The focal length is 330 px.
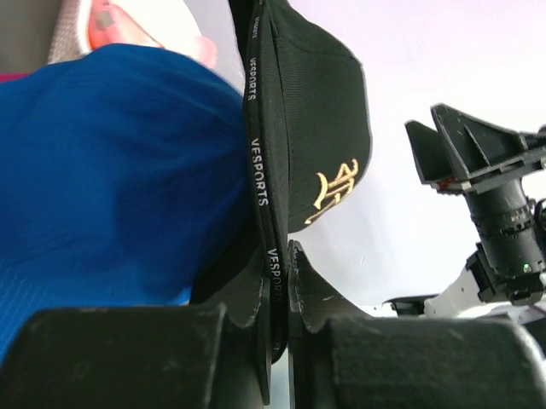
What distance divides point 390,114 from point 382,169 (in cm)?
11.9

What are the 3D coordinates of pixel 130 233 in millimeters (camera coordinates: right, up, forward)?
(-85, -16, 192)

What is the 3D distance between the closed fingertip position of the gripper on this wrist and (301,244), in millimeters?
692

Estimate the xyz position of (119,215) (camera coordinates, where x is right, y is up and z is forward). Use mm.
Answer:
(-89, -6, 187)

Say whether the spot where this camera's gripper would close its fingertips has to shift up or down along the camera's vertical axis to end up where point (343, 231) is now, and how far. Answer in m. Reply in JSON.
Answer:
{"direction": "down", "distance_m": 0.044}

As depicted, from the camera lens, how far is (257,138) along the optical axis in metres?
0.11

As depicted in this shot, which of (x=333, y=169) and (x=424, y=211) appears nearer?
(x=333, y=169)

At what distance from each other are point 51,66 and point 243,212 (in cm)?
14.3

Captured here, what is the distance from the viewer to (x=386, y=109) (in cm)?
69.7

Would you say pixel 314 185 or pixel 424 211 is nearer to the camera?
pixel 314 185

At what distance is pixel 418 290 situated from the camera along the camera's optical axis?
2.659ft

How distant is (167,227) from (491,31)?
2.313ft

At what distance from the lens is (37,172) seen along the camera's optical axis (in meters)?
0.17

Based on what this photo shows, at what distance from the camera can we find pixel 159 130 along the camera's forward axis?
0.19 metres

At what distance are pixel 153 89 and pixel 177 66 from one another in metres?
0.04

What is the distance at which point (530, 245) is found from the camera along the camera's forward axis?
14.05 inches

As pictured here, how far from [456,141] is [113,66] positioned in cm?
30.6

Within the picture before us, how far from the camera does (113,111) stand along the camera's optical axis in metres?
0.18

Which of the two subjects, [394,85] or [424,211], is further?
[424,211]

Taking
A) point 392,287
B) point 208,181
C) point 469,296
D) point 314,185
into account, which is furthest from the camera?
point 392,287

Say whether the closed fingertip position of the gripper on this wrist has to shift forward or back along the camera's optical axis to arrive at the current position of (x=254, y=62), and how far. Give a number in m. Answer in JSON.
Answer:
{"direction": "back", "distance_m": 0.031}

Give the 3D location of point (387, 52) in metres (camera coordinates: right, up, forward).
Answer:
(0.222, 0.307, 0.665)

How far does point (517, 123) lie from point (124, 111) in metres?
0.73

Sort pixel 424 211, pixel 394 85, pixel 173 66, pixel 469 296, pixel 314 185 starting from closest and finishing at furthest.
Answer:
pixel 314 185 < pixel 173 66 < pixel 469 296 < pixel 394 85 < pixel 424 211

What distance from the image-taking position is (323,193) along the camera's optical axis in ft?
0.60

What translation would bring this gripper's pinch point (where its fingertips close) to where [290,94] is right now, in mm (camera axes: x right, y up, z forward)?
(5, 71, 7)

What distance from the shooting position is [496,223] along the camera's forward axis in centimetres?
36.2
